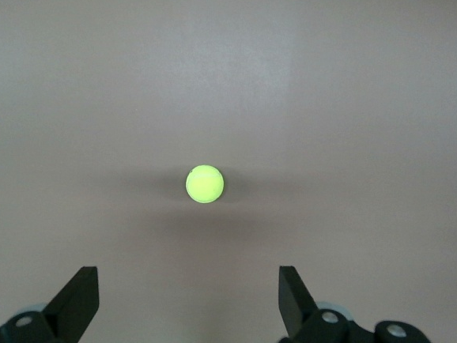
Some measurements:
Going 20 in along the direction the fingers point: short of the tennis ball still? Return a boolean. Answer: False
